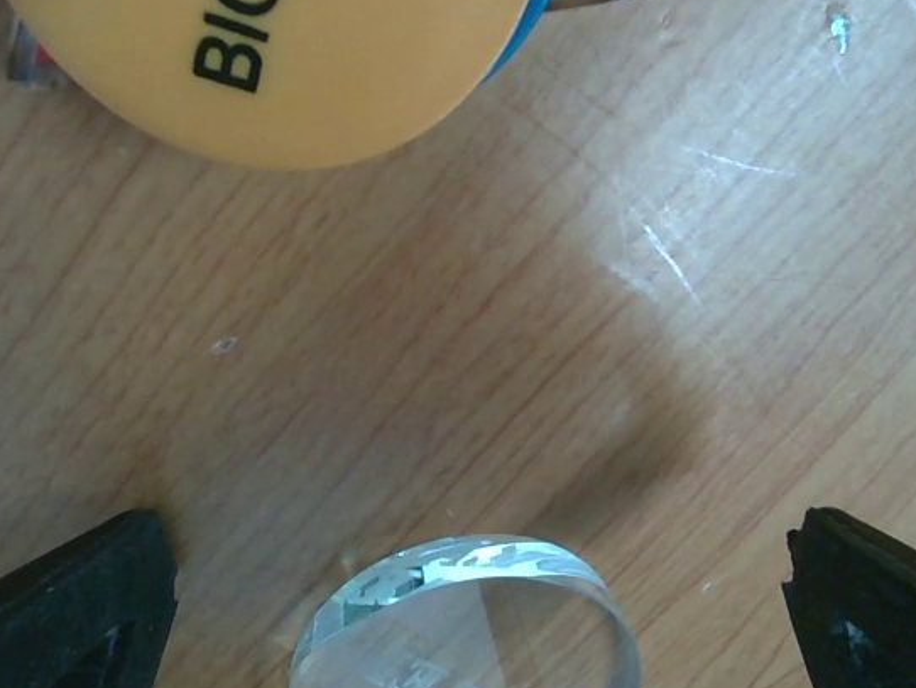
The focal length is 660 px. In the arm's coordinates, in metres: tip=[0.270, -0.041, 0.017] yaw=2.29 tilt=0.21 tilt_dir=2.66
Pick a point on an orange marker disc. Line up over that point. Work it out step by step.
Orange marker disc: at (272, 34)
Where the gripper would land: (463, 504)
Error right in the image ≈ -0.020 m
Error up in the image ≈ 0.068 m
Image right, in the arm's axes = (cos(yaw), sin(yaw)) = (cos(2.29), sin(2.29)) = (-0.659, 0.752)
Image up, in the arm's axes = (-sin(yaw), cos(yaw)) = (-0.752, -0.659)
Move = error right · image right + error up · image up = -0.020 · (-0.659, 0.752) + 0.068 · (-0.752, -0.659) = (-0.038, -0.060) m
Goal = tip + move = (0.270, -0.041) + (-0.038, -0.060) = (0.232, -0.101) m
Length of the move = √((-0.038)² + (-0.060)²) = 0.071 m
Lined up before the move (within 0.02 m)? 0.071 ≥ 0.02, so no
